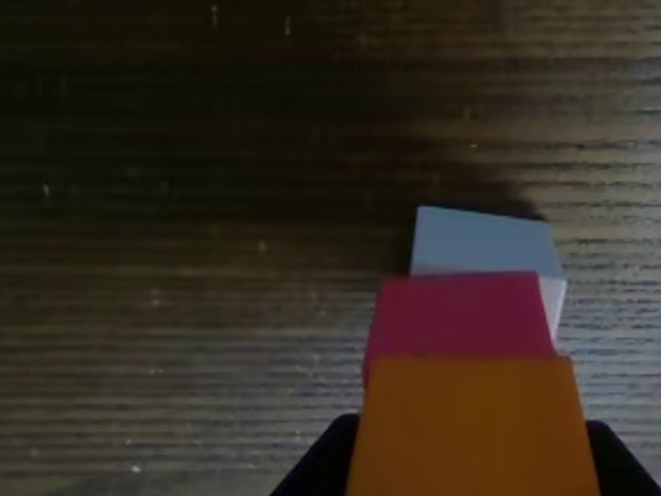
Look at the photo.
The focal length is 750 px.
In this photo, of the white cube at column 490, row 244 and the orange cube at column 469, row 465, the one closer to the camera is the orange cube.
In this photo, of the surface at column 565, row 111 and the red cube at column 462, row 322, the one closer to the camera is the red cube at column 462, row 322.
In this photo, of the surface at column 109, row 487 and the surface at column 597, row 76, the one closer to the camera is the surface at column 597, row 76.
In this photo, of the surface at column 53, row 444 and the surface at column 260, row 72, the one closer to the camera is the surface at column 260, row 72.
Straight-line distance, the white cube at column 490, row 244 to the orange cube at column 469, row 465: 6.1 cm.
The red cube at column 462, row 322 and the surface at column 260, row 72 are 6.1 cm apart.
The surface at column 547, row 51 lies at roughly 12.9 cm from the camera.
